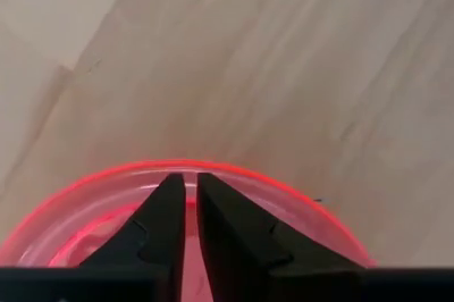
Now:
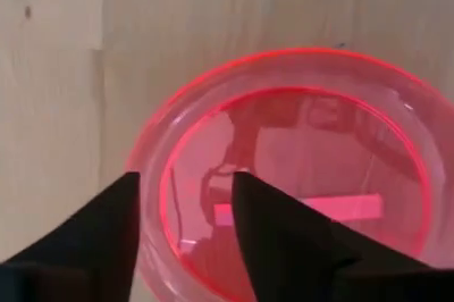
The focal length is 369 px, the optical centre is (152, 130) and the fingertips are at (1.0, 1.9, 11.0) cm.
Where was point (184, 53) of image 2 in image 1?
[160, 126]
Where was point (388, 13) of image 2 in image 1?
[373, 191]
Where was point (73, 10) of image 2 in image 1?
[62, 12]
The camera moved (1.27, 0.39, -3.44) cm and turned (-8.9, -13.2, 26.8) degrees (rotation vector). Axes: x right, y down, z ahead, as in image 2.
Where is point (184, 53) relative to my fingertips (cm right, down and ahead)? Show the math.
Same point in image 1: (160, 126)
Lens distortion: small
Without the rotation = (160, 126) rotated by (8.9, 13.2, -26.8) degrees = (228, 45)
Disparity in x = 228 - 184 = 44 px
Pixels from centre = 228 - 152 = 76 px
Depth = (focal length * move right - pixels from centre * move ahead) / disparity = (369 * 1.27 - 76 * (-3.44)) / 44 = (468.63 - (-261.44)) / 44 = 730.07 / 44 = 16.6 cm
Right of the camera = (x - centre x) * depth / focal length = (184 - 152) * 16.6 / 369 = 1.4 cm
Down from the camera = (y - centre y) * depth / focal length = (53 - 130) * 16.6 / 369 = -3.5 cm
From the fingertips = (right, down, depth) - fingertips = (1.4, -3.5, 16.6) - (1.0, 1.9, 11.0) = (0.4, -5.4, 5.6) cm
Is that point where the fingertips would close? no
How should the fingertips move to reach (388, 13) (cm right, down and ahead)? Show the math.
Same point in image 1: (373, 191)
Lens distortion: small
Without the rotation = (373, 191) rotated by (8.9, 13.2, -26.8) degrees = (500, -9)
Disparity in x = 500 - 388 = 112 px
Pixels from centre = 500 - 152 = 348 px
Depth = (focal length * move right - pixels from centre * move ahead) / disparity = (369 * 1.27 - 348 * (-3.44)) / 112 = (468.63 - (-1197.12)) / 112 = 1665.75 / 112 = 14.9 cm
Right of the camera ≈ 9.7 cm
Down from the camera ≈ -4.8 cm
From the fingertips = (right, down, depth) - fingertips = (9.7, -4.8, 14.9) - (1.0, 1.9, 11.0) = (8.7, -6.7, 3.9) cm
Is that point where the fingertips would close? no
